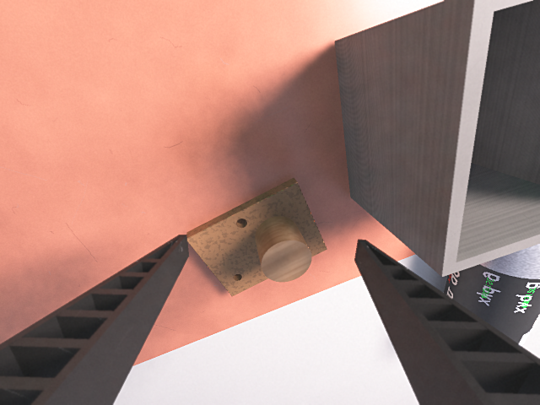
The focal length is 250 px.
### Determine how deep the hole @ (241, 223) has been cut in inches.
0.3 inches

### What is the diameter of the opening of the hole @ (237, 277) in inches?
0.3 inches

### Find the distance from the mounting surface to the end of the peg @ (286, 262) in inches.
1.2 inches

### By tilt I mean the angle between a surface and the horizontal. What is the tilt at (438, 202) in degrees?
90 degrees

